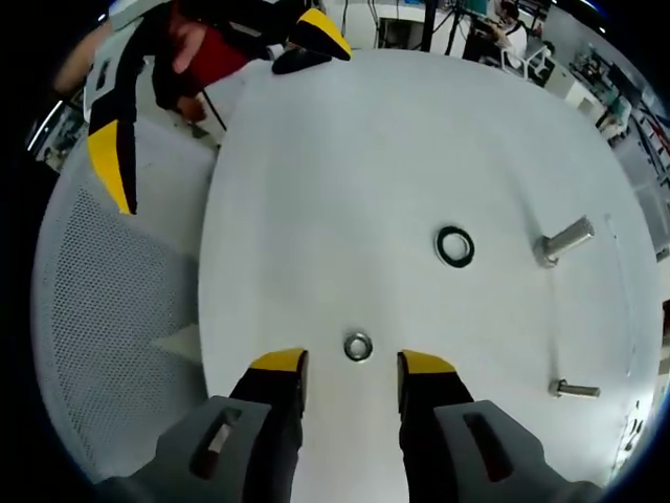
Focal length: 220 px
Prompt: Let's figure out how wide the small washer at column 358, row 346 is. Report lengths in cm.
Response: The span of the small washer at column 358, row 346 from edge to edge is 1.8 cm.

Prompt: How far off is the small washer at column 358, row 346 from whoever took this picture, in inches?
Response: Along the camera's viewing axis, the small washer at column 358, row 346 is 5.2 in out.

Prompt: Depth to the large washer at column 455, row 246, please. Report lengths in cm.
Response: In camera coordinates, the large washer at column 455, row 246 has a depth of 14.9 cm.

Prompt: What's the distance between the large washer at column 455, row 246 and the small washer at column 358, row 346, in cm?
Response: The distance of the large washer at column 455, row 246 from the small washer at column 358, row 346 is about 9.9 cm.

